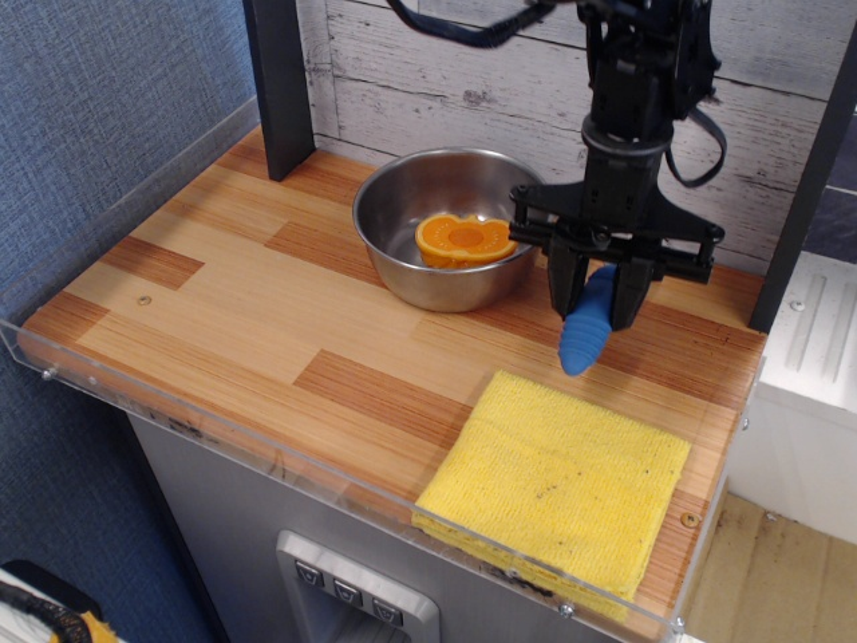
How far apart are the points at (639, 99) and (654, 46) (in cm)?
2.8
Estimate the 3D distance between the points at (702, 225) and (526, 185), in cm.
8.7
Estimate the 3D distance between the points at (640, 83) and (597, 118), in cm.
2.8
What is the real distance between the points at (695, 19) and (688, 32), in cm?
0.5
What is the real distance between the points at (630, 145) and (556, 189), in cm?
6.0
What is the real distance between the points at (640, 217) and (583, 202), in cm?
2.8
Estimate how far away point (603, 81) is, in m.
0.344
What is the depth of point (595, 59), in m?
0.350
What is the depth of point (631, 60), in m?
0.337
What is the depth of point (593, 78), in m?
0.357
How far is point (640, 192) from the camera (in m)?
0.369
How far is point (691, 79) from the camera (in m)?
0.335
